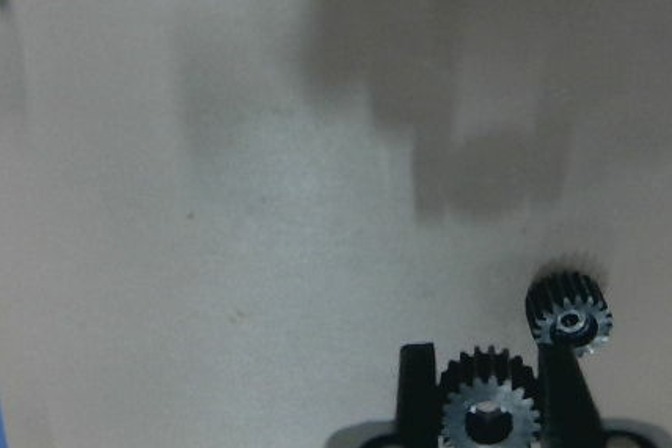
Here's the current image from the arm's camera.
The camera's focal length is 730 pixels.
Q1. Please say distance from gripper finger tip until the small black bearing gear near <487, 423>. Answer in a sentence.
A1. Measured at the fingertips, my distance to the small black bearing gear near <487, 423> is 1.1cm.

